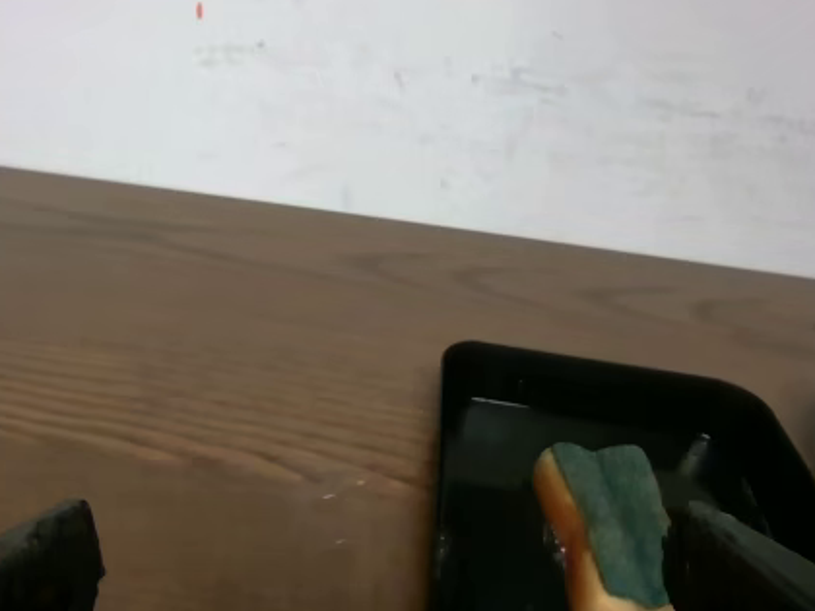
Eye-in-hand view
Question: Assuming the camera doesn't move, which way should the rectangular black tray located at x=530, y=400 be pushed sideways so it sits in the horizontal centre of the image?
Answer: left

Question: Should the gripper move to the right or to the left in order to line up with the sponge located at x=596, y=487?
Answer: right

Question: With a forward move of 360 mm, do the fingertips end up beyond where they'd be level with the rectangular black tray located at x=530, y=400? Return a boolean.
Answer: true

